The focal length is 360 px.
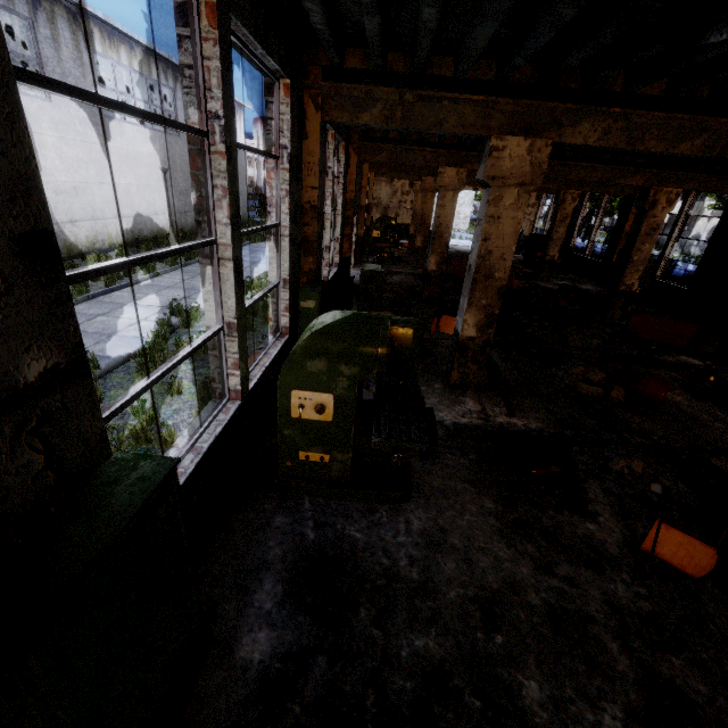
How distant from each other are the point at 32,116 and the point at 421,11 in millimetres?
14267

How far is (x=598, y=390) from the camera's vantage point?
684 cm

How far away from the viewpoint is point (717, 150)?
16.2ft

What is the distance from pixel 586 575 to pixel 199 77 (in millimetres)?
5278

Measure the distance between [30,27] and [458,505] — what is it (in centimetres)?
1765

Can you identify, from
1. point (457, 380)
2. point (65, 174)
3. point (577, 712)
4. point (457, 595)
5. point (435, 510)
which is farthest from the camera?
point (65, 174)

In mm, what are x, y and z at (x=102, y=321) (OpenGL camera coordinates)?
(-5956, 973, -8305)

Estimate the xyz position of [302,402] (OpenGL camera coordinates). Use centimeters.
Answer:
(-61, -37, -357)

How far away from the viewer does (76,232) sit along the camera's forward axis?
13.4 m

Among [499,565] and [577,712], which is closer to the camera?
[577,712]

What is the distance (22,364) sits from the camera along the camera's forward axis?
137 centimetres

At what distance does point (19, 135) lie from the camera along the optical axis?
1.27 metres

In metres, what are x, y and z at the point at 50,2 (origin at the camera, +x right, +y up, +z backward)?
(-9.89, 11.40, -11.49)

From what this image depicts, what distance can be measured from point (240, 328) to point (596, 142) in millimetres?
5352

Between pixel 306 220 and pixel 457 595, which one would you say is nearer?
pixel 457 595

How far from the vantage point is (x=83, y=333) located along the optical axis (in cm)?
760

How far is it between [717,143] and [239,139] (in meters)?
28.8

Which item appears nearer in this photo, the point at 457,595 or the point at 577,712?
the point at 577,712

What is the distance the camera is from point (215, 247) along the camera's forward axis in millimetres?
3100

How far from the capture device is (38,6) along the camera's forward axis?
11.1 m

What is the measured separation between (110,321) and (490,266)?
27.1 feet

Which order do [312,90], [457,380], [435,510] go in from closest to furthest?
[435,510] → [312,90] → [457,380]

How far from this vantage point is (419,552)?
3.51m
